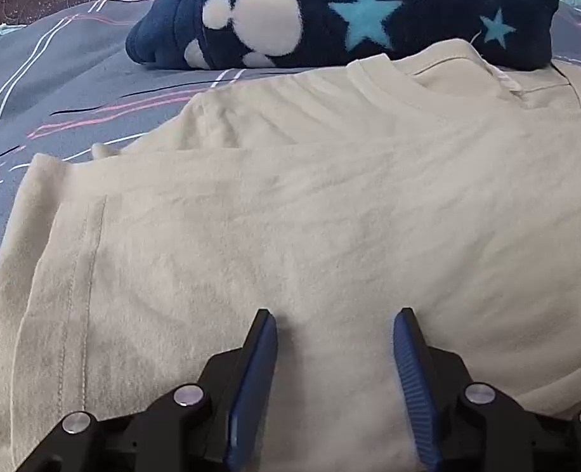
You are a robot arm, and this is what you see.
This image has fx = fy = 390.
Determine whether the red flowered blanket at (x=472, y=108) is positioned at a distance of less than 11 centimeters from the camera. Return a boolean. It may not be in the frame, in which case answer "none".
none

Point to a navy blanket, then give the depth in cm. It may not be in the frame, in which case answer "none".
(x=341, y=14), 25.4 centimeters

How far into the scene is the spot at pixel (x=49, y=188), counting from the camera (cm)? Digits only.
15.9

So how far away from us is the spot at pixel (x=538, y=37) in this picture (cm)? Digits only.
20.9

